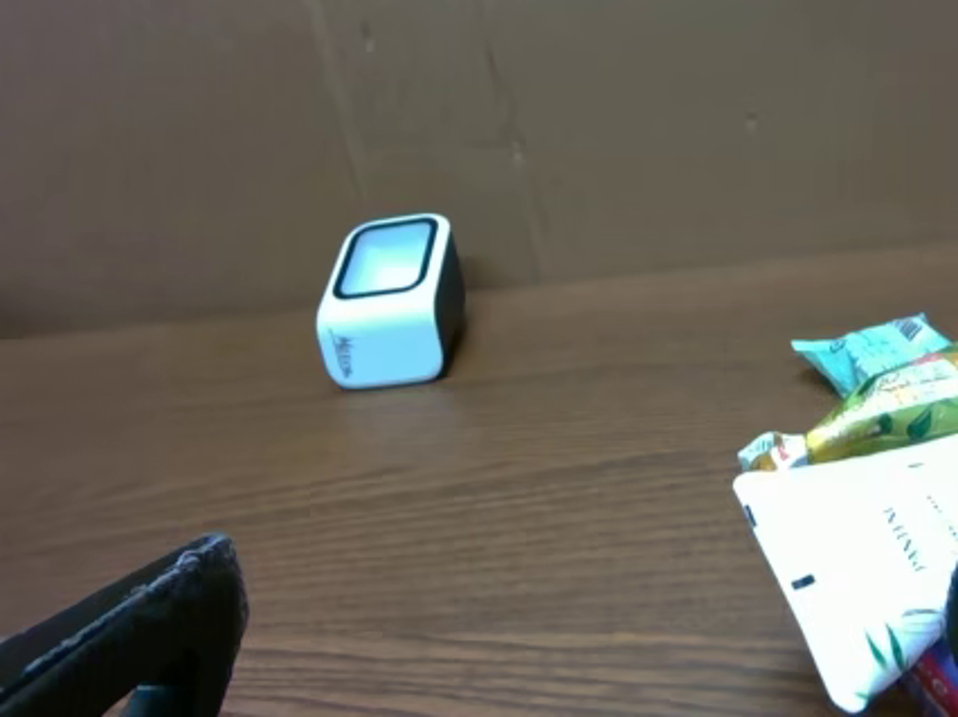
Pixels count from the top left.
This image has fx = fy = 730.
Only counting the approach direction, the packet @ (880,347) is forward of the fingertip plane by 29.3 cm.
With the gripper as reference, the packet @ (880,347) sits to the right.
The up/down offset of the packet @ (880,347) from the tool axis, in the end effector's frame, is 11.9 cm down.
